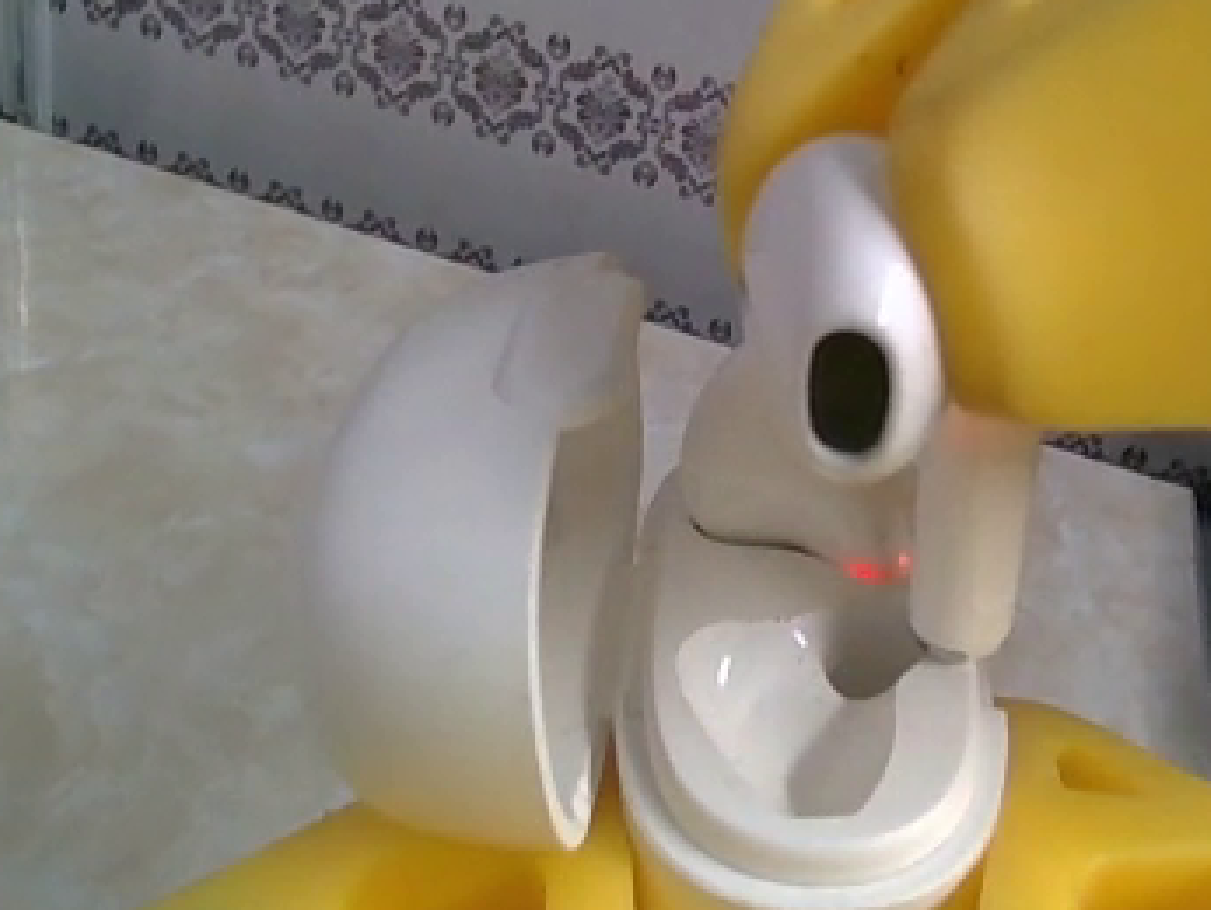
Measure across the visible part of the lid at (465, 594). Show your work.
Actual size ≈ 3.1 cm
Opposite edges: (435, 831), (506, 275)
Size in pixels = sqrt((506 - 435)^2 + (831 - 275)^2) = 561 px
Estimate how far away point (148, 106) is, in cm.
79.7
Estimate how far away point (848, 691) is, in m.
0.077
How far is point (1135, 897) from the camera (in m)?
0.070
